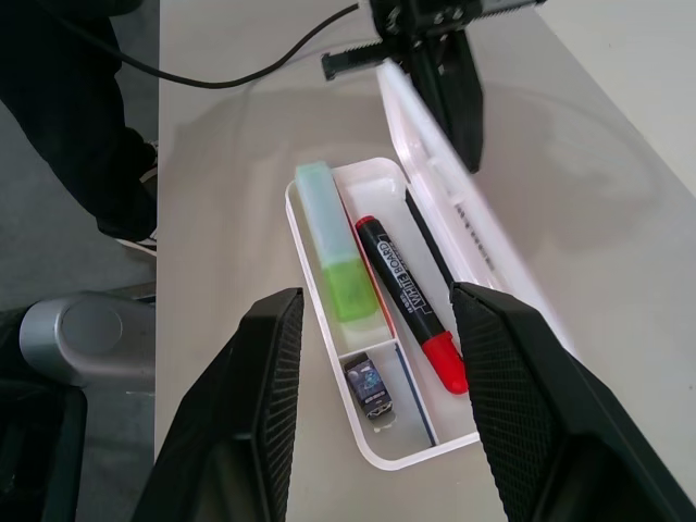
Q: What is the distance between the camera and pixel column 282, row 200?
A: about 12.4 in
Q: Of pixel column 415, row 59 and pixel column 206, row 169, which one is farther from the camera?
A: pixel column 206, row 169
Q: Does the camera see pixel column 381, row 61 from a shorter distance than pixel column 318, row 25?
A: yes
Q: Quick one: depth of pixel column 230, row 52?
A: about 15.6 in
Q: How far away from the viewer does pixel column 337, row 185 sit?
A: about 12.3 in
